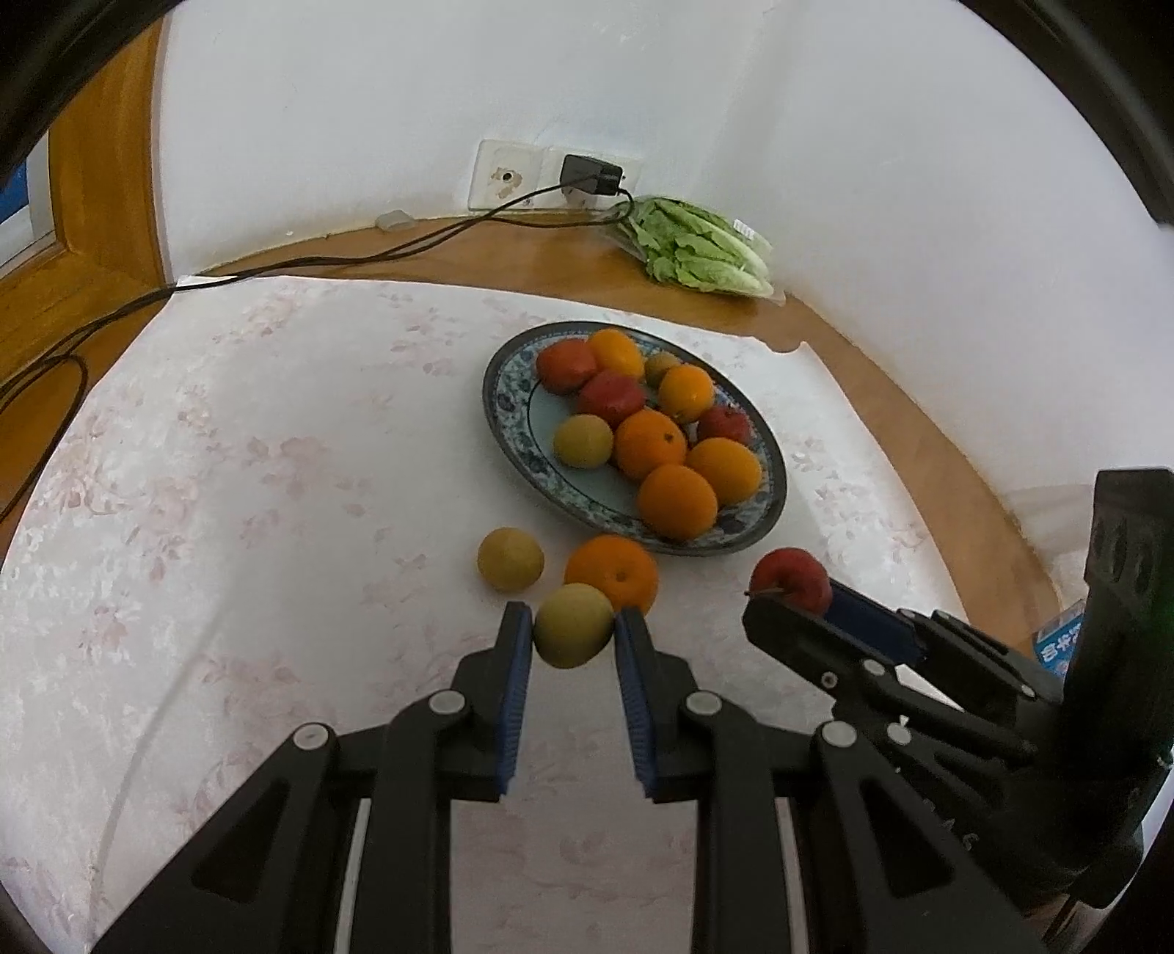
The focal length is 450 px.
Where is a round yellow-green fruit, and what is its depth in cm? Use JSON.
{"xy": [572, 624], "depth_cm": 11.6}
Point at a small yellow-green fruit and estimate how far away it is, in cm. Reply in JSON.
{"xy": [585, 439], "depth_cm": 20.2}
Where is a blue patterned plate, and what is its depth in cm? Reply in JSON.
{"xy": [523, 415], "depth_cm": 22.5}
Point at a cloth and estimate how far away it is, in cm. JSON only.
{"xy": [250, 531], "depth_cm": 15.3}
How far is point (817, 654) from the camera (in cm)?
11.1
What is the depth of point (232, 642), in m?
0.125
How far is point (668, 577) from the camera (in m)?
0.198
